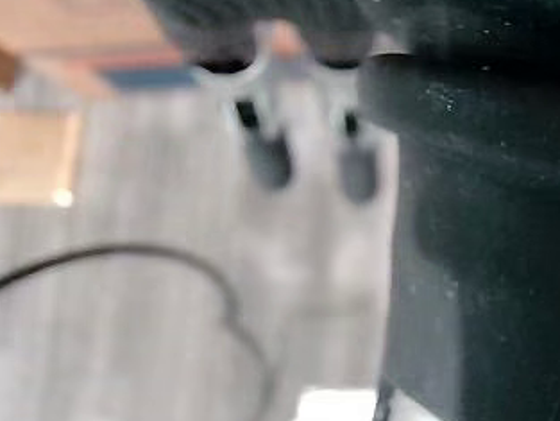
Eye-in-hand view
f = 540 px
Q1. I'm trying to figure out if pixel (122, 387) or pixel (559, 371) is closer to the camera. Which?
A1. pixel (559, 371)

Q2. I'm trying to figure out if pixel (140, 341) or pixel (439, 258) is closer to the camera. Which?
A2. pixel (439, 258)

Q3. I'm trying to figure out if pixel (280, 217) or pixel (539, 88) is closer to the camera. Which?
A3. pixel (539, 88)

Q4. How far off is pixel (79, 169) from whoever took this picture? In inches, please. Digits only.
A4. 29.8

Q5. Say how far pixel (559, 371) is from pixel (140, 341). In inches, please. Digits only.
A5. 24.8

